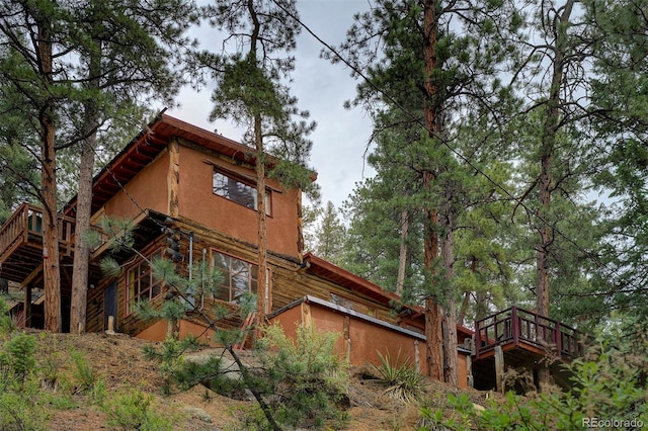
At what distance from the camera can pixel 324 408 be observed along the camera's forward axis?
27.6 feet

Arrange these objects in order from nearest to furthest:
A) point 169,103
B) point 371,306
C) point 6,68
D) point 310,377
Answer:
1. point 310,377
2. point 6,68
3. point 169,103
4. point 371,306

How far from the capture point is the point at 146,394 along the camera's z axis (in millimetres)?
11055

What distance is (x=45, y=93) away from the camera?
49.2 ft

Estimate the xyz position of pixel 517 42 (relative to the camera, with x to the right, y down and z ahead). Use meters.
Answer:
(4.05, -3.61, 16.67)

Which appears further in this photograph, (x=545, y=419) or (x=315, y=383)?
(x=315, y=383)

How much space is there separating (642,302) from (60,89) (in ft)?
40.3

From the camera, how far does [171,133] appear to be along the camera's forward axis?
17.9m

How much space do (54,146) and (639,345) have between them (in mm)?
12923

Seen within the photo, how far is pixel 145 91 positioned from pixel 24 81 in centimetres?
291

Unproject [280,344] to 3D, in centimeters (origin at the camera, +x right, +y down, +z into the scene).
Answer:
(-64, 191, 1180)

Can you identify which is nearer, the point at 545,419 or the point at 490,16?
the point at 545,419

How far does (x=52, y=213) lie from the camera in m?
16.4

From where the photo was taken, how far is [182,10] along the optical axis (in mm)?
16969

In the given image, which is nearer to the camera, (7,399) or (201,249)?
(7,399)

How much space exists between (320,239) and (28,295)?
20.2m

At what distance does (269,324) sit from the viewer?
1538 centimetres

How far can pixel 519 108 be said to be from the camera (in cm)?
1639

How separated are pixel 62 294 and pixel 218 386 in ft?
47.8

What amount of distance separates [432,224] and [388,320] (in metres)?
5.54

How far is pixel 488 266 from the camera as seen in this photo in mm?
26047

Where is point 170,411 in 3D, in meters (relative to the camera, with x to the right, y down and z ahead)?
(-2.01, 2.57, 10.47)

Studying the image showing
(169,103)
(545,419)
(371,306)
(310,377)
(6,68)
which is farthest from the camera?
(371,306)
